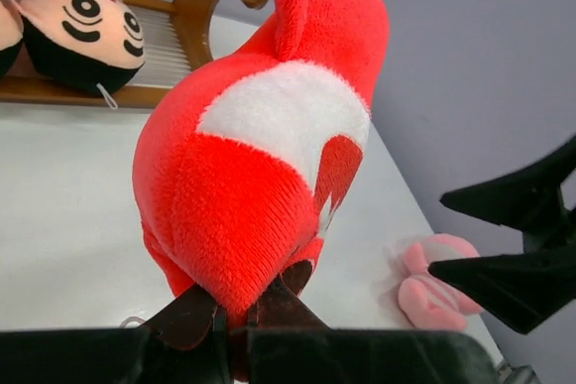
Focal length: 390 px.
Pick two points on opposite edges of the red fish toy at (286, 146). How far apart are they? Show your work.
True span ≈ 6.5 cm
Opposite edges: (169, 92), (354, 177)
Apparent span = √((354 − 169)² + (177 − 92)²) = 204 px
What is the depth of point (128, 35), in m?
0.360
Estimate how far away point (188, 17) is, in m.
0.537
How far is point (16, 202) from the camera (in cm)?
34.0
